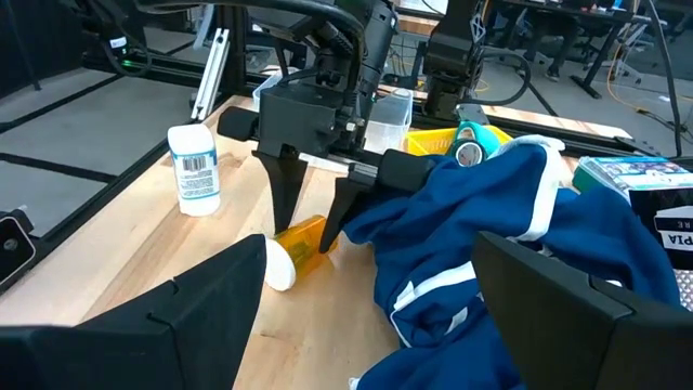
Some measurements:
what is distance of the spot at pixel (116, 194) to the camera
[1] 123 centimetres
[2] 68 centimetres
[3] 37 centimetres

[3]

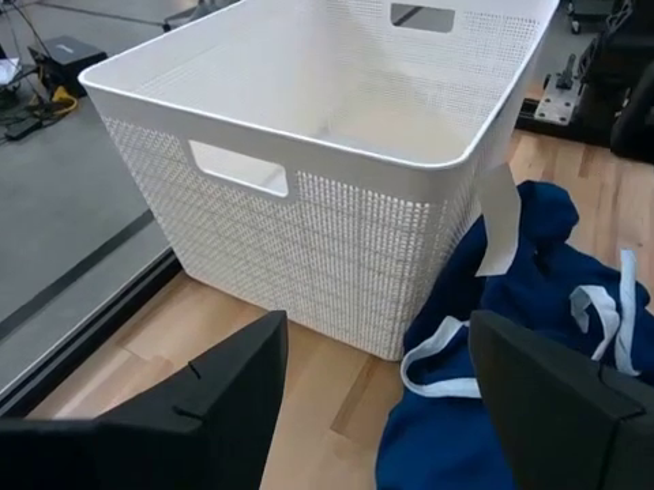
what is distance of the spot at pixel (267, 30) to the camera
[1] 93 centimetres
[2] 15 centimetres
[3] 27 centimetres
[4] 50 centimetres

[4]

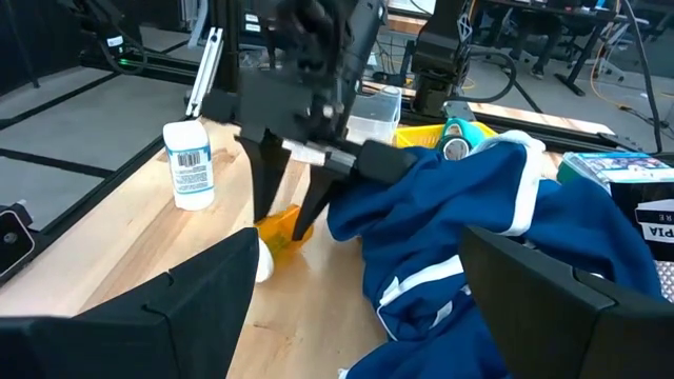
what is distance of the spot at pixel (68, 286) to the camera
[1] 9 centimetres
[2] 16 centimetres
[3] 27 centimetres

[3]

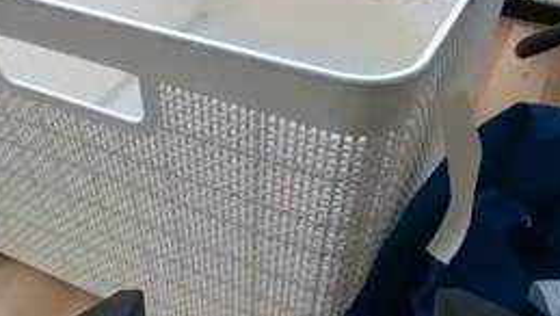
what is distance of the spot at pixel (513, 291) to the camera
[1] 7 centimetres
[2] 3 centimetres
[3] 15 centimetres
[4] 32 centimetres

[4]

